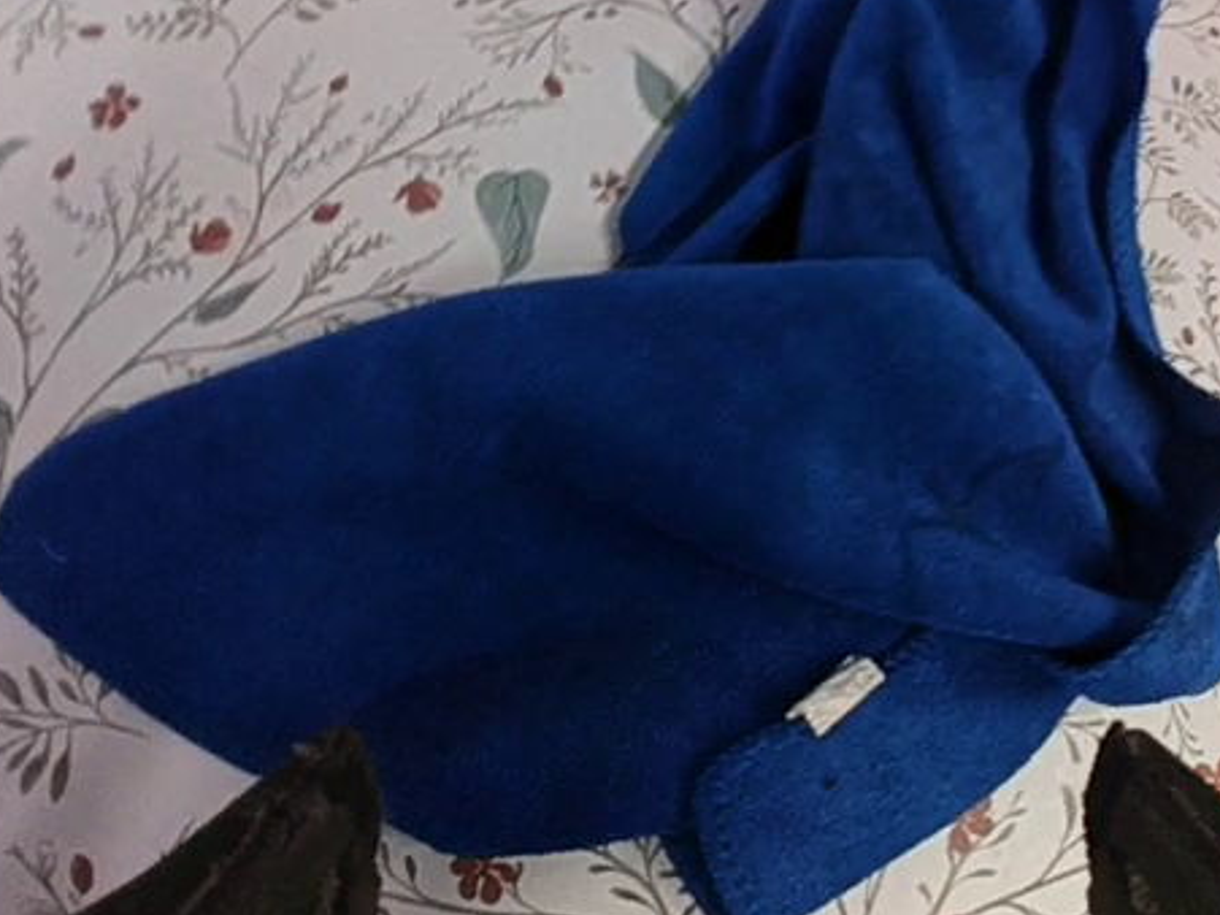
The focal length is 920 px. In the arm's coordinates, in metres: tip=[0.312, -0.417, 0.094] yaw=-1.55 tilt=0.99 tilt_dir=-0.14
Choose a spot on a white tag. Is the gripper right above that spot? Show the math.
White tag: at (861, 675)
Spot straight below the gripper: (635, 794)
Offset right in the picture ≈ 0.047 m
Offset up in the picture ≈ 0.025 m
Picture right, in the arm's axes = (cos(yaw), sin(yaw)) = (cos(-1.55), sin(-1.55)) = (0.021, -1.000)
Picture up, in the arm's axes = (-sin(yaw), cos(yaw)) = (1.000, 0.021)
Move = offset right * picture right + offset up * picture up = 0.047 * (0.021, -1.000) + 0.025 * (1.000, 0.021) = (0.026, -0.046) m
Goal = tip + move = (0.312, -0.417) + (0.026, -0.046) = (0.338, -0.463) m
Length of the move = sqrt(0.026^2 + (-0.046)^2) = 0.053 m
Lined up (within 0.02 m)? 0.053 >= 0.02, so no
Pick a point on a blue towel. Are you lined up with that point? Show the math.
Blue towel: at (550, 537)
Spot straight below the gripper: (635, 794)
Offset right in the picture ≈ -0.019 m
Offset up in the picture ≈ 0.051 m
Picture right, in the arm's axes = (cos(yaw), sin(yaw)) = (cos(-1.55), sin(-1.55)) = (0.021, -1.000)
Picture up, in the arm's axes = (-sin(yaw), cos(yaw)) = (1.000, 0.021)
Move = offset right * picture right + offset up * picture up = -0.019 * (0.021, -1.000) + 0.051 * (1.000, 0.021) = (0.051, 0.020) m
Goal = tip + move = (0.312, -0.417) + (0.051, 0.020) = (0.363, -0.397) m
Length of the move = sqrt(0.051^2 + 0.020^2) = 0.055 m
Lined up (within 0.02 m)? 0.055 >= 0.02, so no
